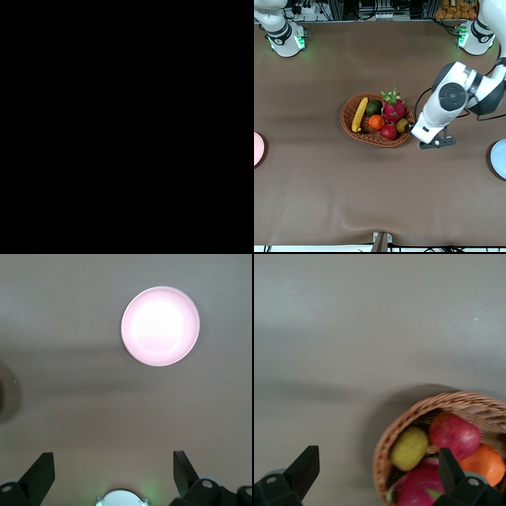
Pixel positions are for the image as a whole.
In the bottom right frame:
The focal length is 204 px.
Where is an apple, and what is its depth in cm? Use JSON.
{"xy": [454, 434], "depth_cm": 28.2}
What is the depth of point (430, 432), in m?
0.310
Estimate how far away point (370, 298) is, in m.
0.307
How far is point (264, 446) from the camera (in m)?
0.359
